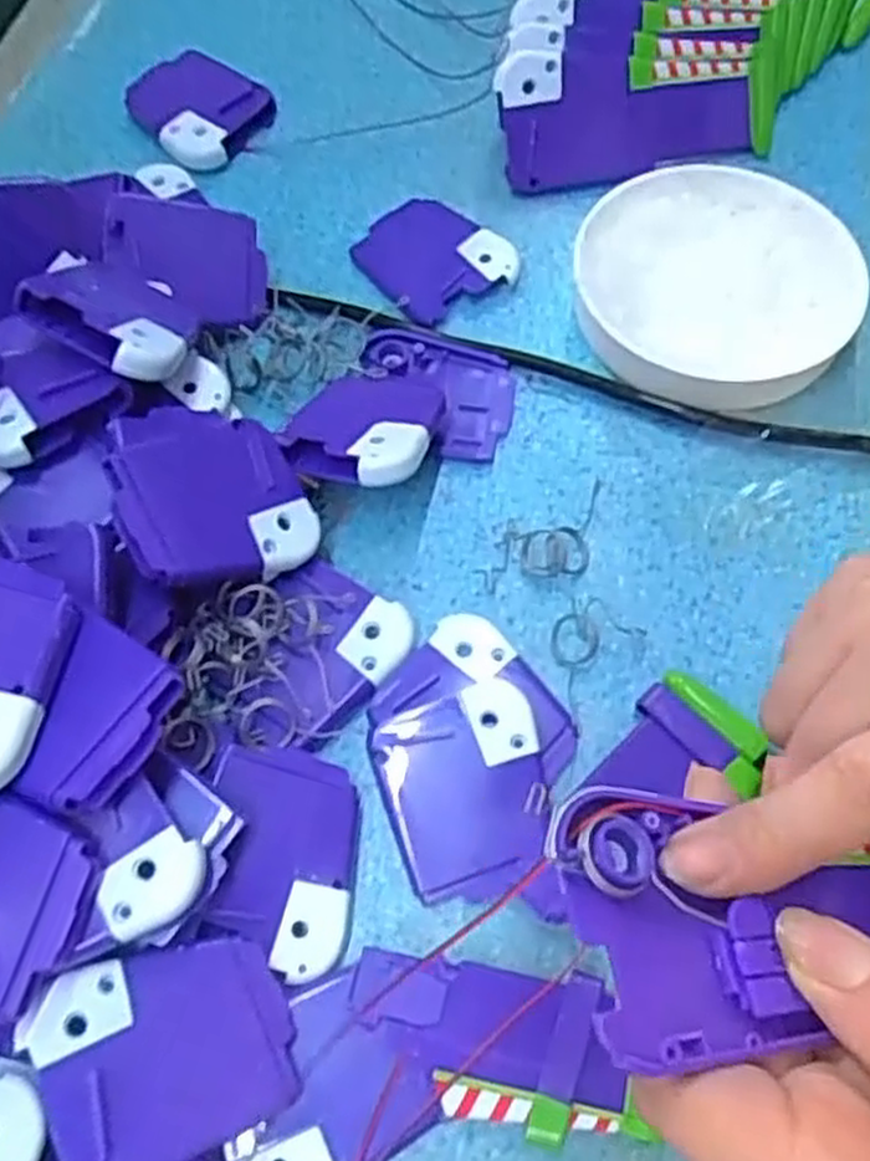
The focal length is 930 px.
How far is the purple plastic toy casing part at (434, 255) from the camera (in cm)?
38.6
